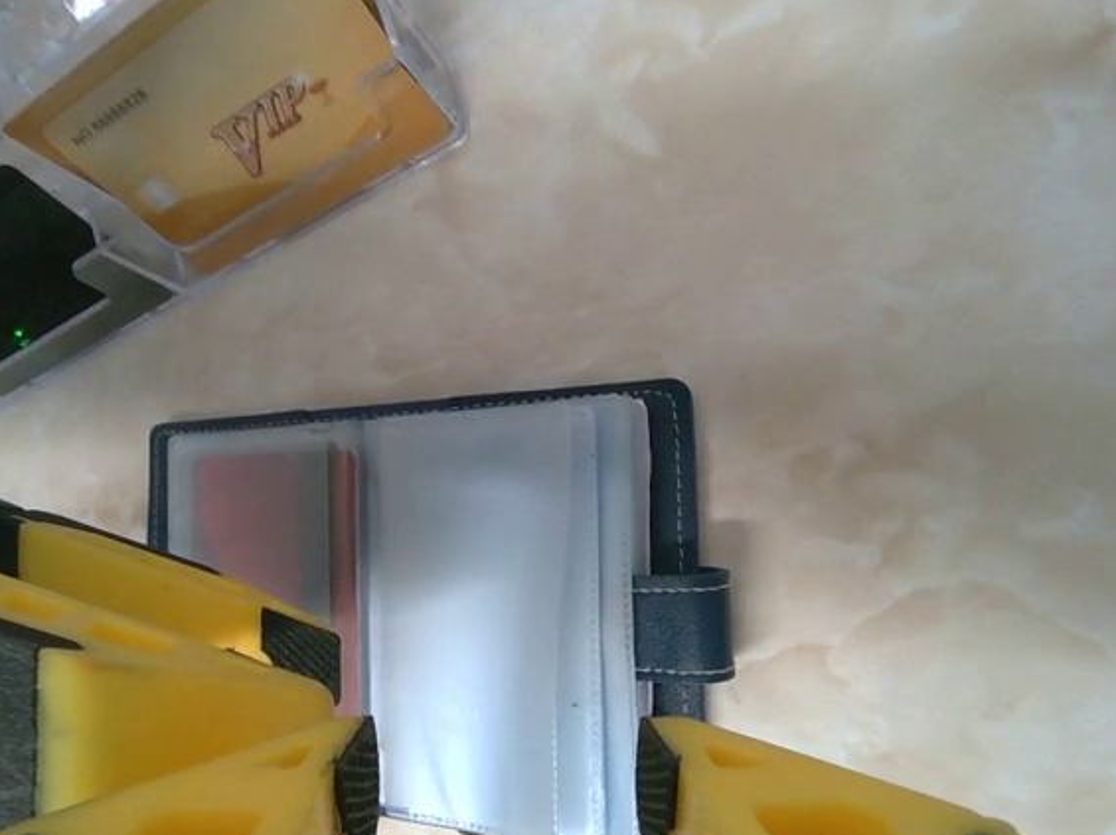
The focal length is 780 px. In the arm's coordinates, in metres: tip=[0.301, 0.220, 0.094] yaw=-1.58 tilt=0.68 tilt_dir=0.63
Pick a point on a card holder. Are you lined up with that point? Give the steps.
Card holder: pixel (465, 614)
Going straight down, the gripper lands at: (655, 662)
Gap right in the picture ≈ -0.045 m
Gap up in the picture ≈ 0.008 m
Picture right, in the arm's axes = (cos(yaw), sin(yaw)) = (cos(-1.58), sin(-1.58)) = (-0.009, -1.000)
Picture up, in the arm's axes = (-sin(yaw), cos(yaw)) = (1.000, -0.009)
Move = gap right · picture right + gap up · picture up = -0.045 · (-0.009, -1.000) + 0.008 · (1.000, -0.009) = (0.008, 0.045) m
Goal = tip + move = (0.301, 0.220) + (0.008, 0.045) = (0.309, 0.265) m
Distance to move = √(0.008² + 0.045²) = 0.046 m
Lined up (within 0.02 m)? 0.046 ≥ 0.02, so no
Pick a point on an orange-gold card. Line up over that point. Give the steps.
Orange-gold card: pixel (247, 121)
Going straight down, the gripper lands at: (655, 662)
Gap right in the picture ≈ -0.096 m
Gap up in the picture ≈ 0.128 m
Picture right, in the arm's axes = (cos(yaw), sin(yaw)) = (cos(-1.58), sin(-1.58)) = (-0.009, -1.000)
Picture up, in the arm's axes = (-sin(yaw), cos(yaw)) = (1.000, -0.009)
Move = gap right · picture right + gap up · picture up = -0.096 · (-0.009, -1.000) + 0.128 · (1.000, -0.009) = (0.129, 0.095) m
Goal = tip + move = (0.301, 0.220) + (0.129, 0.095) = (0.430, 0.315) m
Distance to move = √(0.129² + 0.095²) = 0.160 m
Lined up before moving (within 0.02 m)? 0.160 ≥ 0.02, so no
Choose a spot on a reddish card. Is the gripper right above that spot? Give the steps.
Reddish card: pixel (255, 524)
Going straight down, the gripper lands at: (655, 662)
Gap right in the picture ≈ -0.106 m
Gap up in the picture ≈ 0.028 m
Picture right, in the arm's axes = (cos(yaw), sin(yaw)) = (cos(-1.58), sin(-1.58)) = (-0.009, -1.000)
Picture up, in the arm's axes = (-sin(yaw), cos(yaw)) = (1.000, -0.009)
Move = gap right · picture right + gap up · picture up = -0.106 · (-0.009, -1.000) + 0.028 · (1.000, -0.009) = (0.029, 0.106) m
Goal = tip + move = (0.301, 0.220) + (0.029, 0.106) = (0.330, 0.326) m
Distance to move = √(0.029² + 0.106²) = 0.110 m
Lined up (within 0.02 m)? 0.110 ≥ 0.02, so no
